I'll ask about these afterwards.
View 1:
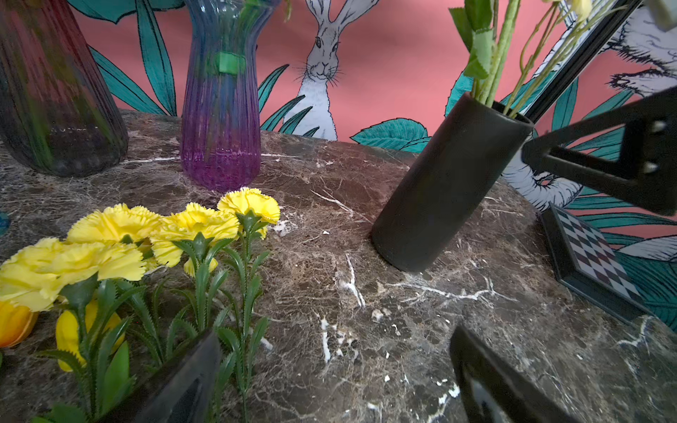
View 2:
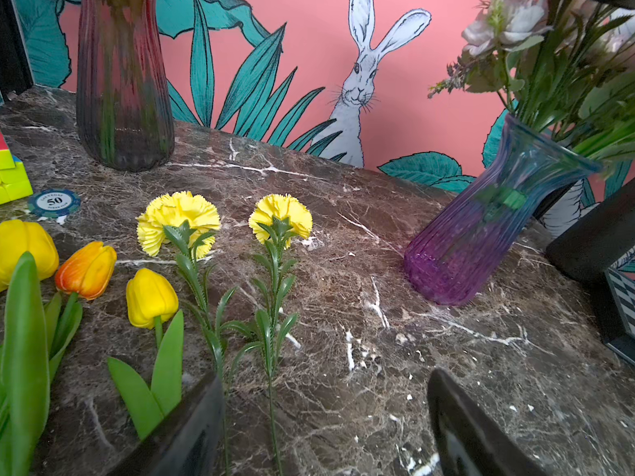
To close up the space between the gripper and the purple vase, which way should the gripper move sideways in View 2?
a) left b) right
b)
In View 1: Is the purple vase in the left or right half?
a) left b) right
a)
